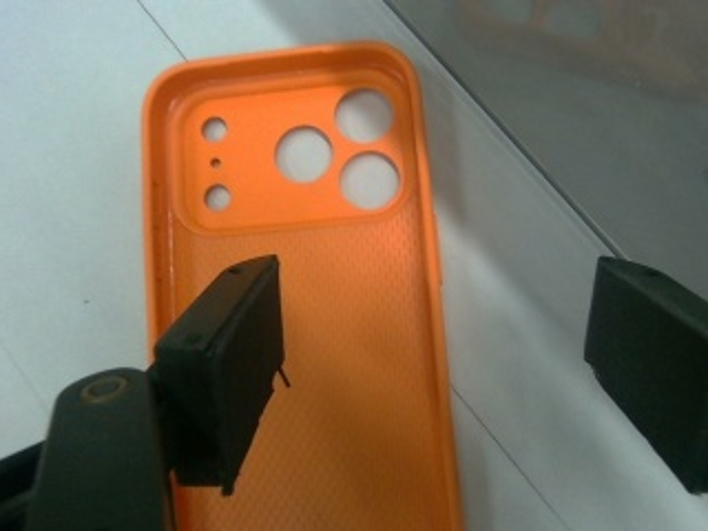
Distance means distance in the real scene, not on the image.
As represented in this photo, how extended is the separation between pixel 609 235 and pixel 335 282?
76mm

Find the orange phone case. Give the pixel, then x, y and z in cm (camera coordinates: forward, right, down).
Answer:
(299, 275), at (13.4, -1.5, 0.3)

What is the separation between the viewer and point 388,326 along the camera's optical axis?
5.11 inches

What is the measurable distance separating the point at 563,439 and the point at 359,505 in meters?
0.056

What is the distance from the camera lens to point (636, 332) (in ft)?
0.270

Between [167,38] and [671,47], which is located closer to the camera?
[671,47]

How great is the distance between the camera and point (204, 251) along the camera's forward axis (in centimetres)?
13.8

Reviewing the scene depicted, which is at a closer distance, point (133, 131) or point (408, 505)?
point (408, 505)

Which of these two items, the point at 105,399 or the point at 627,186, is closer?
the point at 105,399

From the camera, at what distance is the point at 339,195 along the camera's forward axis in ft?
0.445

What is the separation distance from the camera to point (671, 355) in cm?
7.3

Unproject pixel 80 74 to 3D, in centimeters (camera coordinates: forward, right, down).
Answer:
(15.5, -8.4, -5.9)

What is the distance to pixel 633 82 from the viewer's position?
129 mm

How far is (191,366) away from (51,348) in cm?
10.2

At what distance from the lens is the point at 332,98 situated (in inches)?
5.47

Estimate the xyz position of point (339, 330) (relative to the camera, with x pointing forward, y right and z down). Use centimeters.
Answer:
(13.1, -0.4, 1.8)

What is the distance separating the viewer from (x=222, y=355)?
0.068m

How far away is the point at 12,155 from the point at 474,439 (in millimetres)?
160
